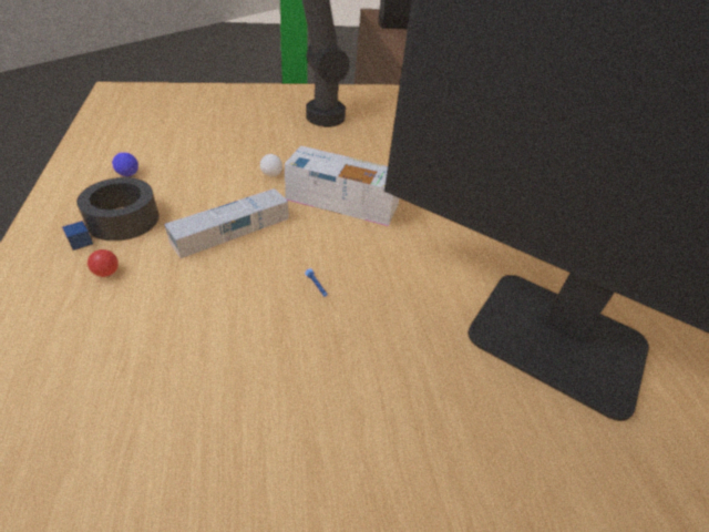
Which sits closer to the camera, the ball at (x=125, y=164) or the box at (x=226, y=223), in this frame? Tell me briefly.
The box, by the look of it.
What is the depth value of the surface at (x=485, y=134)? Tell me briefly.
Depth: 52.7 centimeters.
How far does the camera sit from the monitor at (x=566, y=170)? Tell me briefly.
About 49.6 centimeters from the camera.
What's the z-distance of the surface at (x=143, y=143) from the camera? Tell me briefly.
Roughly 93.8 centimeters.
